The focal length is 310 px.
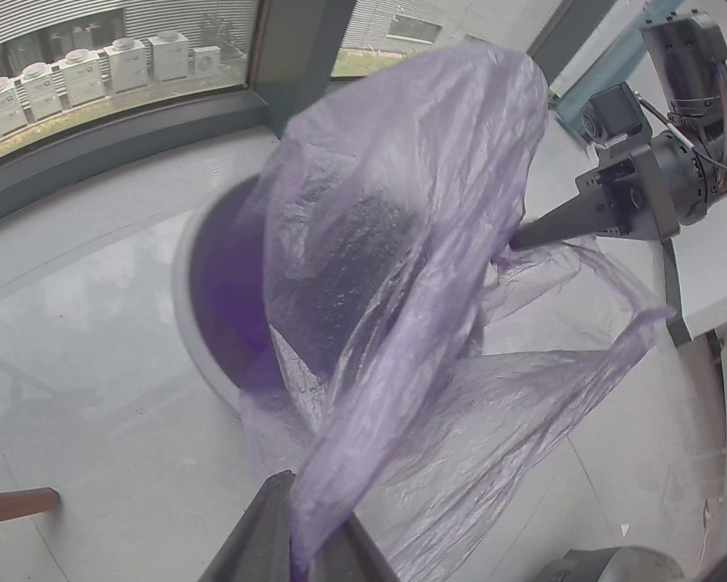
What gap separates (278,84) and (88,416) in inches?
24.76

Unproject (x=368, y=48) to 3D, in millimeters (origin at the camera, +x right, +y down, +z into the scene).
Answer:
(45, -652, 742)

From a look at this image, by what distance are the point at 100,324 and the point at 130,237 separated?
14.2cm

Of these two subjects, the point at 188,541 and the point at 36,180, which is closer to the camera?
the point at 188,541

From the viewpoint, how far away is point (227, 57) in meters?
0.49

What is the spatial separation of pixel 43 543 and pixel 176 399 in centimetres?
25.3

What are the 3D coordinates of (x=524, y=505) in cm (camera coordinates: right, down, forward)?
(31.0, 37.0, 47.6)

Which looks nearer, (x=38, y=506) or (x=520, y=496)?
(x=38, y=506)

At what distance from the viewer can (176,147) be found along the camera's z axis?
485mm

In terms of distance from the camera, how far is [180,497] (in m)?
0.27

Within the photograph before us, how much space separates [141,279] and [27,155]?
1.072 ft

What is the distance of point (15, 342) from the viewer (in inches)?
9.45

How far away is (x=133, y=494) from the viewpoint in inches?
9.64

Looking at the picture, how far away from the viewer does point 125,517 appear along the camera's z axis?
22.8 cm

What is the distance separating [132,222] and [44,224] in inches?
5.96

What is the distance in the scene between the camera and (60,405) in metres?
0.24

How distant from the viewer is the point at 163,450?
283 millimetres

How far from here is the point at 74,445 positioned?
9.19 inches

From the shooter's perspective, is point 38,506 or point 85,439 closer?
point 38,506

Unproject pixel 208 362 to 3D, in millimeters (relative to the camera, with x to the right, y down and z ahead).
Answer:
(-79, 37, 145)

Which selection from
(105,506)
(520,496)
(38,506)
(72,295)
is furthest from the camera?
(520,496)

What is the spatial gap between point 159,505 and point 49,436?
0.16 meters

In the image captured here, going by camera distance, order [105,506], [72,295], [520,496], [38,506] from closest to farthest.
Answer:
[38,506] → [105,506] → [72,295] → [520,496]
